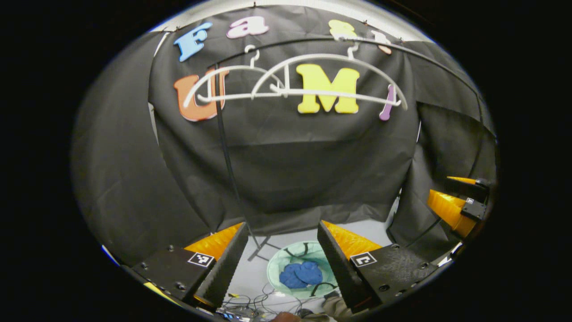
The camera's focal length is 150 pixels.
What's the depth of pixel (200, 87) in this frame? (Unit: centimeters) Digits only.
48.3
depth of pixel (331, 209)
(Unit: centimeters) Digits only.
103.1
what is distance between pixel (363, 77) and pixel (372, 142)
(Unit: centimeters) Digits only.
42.5
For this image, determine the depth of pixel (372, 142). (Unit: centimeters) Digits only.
72.6
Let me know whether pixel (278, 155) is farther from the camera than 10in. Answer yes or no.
Yes
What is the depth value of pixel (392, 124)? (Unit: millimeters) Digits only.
643
